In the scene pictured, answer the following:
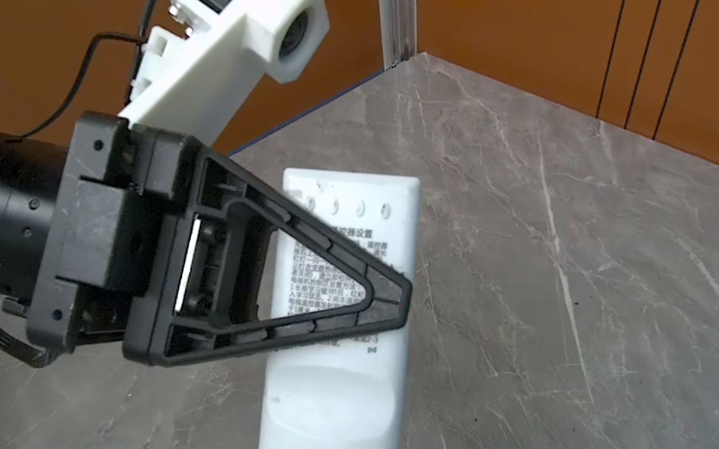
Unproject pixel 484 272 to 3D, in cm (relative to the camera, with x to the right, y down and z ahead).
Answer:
(11.7, 4.3, 48.5)

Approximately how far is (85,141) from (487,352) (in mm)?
352

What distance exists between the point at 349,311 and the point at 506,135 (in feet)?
1.72

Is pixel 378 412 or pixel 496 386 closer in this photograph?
pixel 378 412

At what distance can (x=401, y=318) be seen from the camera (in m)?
0.17

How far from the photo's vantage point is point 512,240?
0.51 m

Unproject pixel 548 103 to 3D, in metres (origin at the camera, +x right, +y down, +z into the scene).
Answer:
(0.243, -0.145, 0.682)

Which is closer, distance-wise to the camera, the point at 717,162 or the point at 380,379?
the point at 380,379

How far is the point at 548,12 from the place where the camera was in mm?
661

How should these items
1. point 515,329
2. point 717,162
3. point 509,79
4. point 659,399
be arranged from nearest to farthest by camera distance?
1. point 659,399
2. point 515,329
3. point 717,162
4. point 509,79

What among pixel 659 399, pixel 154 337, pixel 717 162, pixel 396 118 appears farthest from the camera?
pixel 396 118

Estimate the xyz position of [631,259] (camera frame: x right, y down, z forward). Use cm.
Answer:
(24.8, 3.1, 47.6)

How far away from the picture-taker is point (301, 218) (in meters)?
0.17

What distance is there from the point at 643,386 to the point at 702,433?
0.04m

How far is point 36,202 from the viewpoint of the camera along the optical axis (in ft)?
0.54

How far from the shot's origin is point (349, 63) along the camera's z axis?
832 millimetres

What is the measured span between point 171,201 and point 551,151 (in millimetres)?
536

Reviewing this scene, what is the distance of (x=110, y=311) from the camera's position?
15.6 centimetres

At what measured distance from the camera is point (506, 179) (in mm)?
579

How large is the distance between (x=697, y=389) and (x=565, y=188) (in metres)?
0.23

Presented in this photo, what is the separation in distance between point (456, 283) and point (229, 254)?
13.44 inches

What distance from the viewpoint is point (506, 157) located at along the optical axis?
607 mm

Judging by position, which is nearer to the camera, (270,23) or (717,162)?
(270,23)
